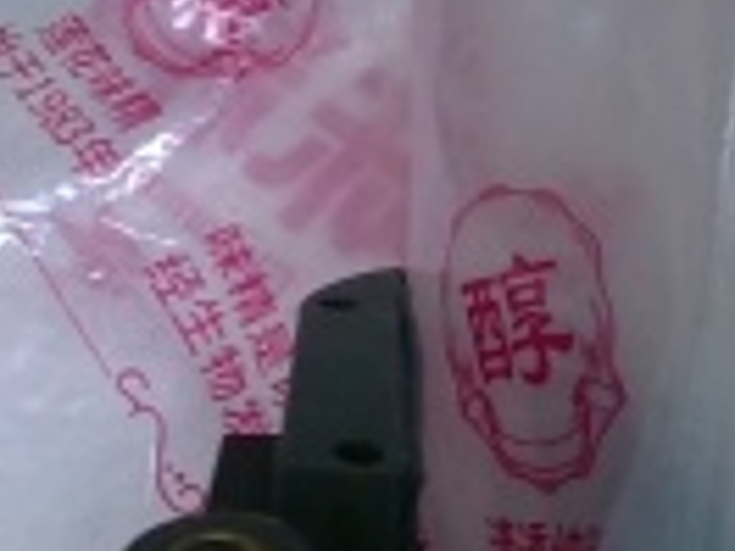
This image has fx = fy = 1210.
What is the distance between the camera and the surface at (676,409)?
approximately 2.9 inches
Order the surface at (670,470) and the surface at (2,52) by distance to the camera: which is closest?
the surface at (670,470)
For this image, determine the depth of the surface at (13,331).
approximately 5.2 inches
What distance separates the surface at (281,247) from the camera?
approximately 4.9 inches
